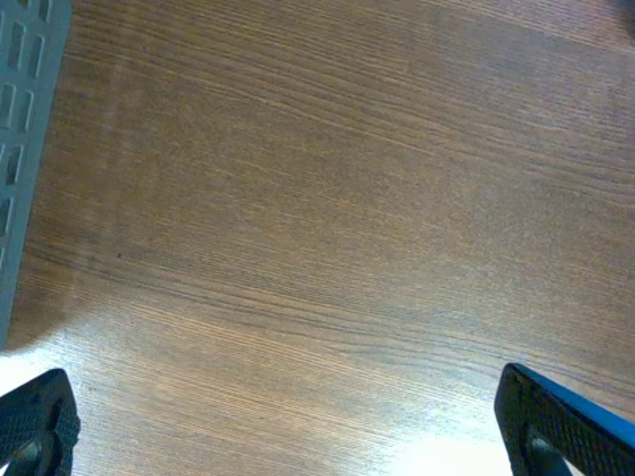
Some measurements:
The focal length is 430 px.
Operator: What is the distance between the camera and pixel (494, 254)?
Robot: About 34.8 cm
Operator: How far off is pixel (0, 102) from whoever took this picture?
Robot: About 25.1 cm
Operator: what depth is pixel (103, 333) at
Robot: About 34.6 cm
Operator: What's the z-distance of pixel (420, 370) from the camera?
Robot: About 35.6 cm
